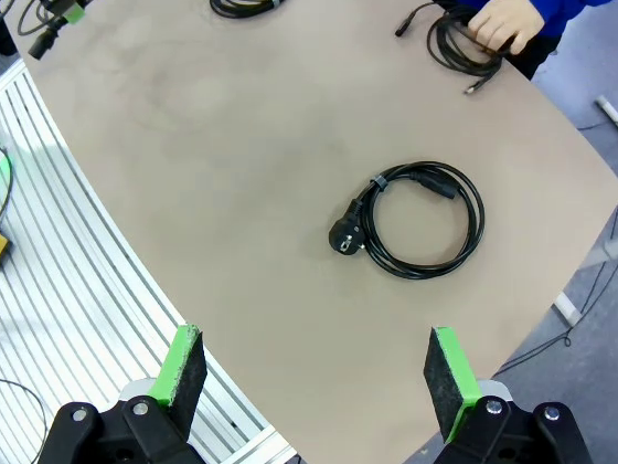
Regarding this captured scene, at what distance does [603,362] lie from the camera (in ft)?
4.051

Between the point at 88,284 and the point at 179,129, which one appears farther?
the point at 88,284

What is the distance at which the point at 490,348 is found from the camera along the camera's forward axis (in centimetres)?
43.4

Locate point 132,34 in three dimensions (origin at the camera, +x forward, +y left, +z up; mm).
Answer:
(562, 290, 326)

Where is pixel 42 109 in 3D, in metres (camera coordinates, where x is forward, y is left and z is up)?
(0.705, 0.577, 0.265)

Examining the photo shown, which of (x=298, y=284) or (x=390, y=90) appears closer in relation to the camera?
(x=298, y=284)

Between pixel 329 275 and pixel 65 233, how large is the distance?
497 millimetres

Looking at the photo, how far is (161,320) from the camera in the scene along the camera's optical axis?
0.595 meters

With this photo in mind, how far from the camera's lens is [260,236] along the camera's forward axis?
0.473 m

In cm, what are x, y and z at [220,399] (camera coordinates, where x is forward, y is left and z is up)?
(56.5, 13.5, -25.5)

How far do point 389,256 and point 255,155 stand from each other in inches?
8.21

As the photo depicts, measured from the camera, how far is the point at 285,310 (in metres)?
0.450

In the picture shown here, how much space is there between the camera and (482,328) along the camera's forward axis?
0.441 metres

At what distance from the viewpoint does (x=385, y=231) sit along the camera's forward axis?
18.59 inches

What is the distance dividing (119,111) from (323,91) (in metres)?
0.297

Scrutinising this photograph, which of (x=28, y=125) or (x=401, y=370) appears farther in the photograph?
(x=28, y=125)

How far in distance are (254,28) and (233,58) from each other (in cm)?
6.5

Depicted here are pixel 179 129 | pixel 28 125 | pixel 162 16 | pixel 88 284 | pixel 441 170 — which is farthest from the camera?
pixel 28 125

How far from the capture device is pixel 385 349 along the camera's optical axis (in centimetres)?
43.8

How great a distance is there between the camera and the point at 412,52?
53.9cm

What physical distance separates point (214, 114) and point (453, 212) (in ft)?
1.106

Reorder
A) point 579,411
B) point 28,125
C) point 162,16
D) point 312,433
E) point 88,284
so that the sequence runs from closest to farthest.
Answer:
point 312,433
point 162,16
point 88,284
point 28,125
point 579,411

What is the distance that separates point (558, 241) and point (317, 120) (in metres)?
0.363
